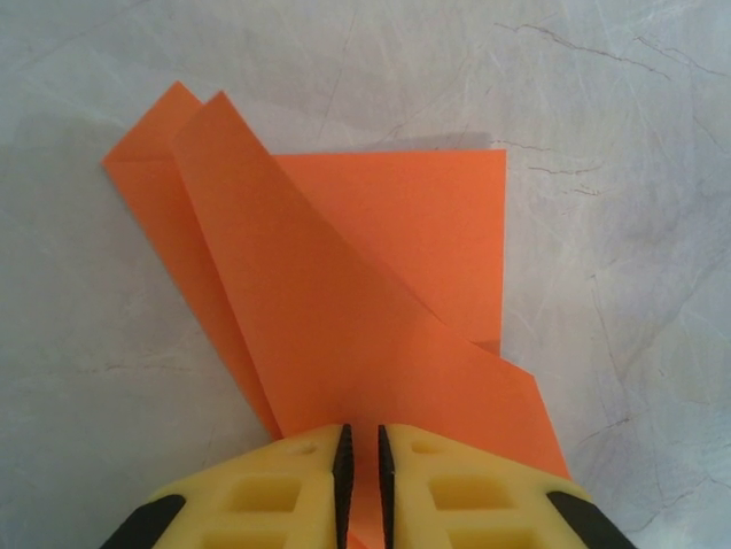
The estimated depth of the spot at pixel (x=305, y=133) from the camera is 8 centimetres.
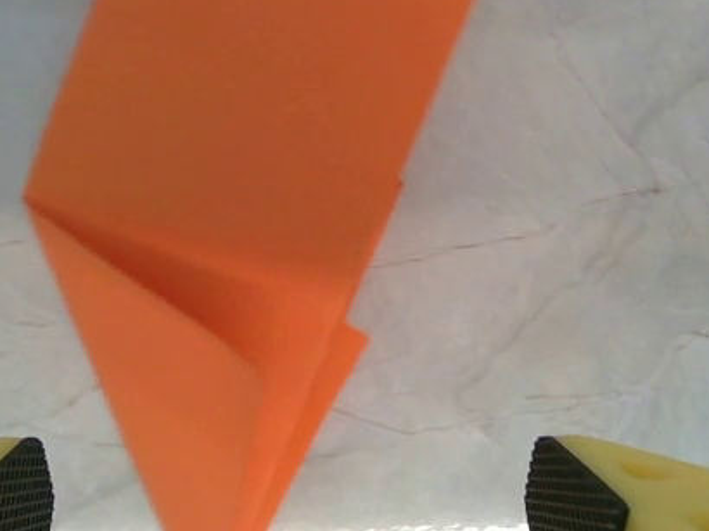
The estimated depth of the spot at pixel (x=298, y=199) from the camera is 18 centimetres.
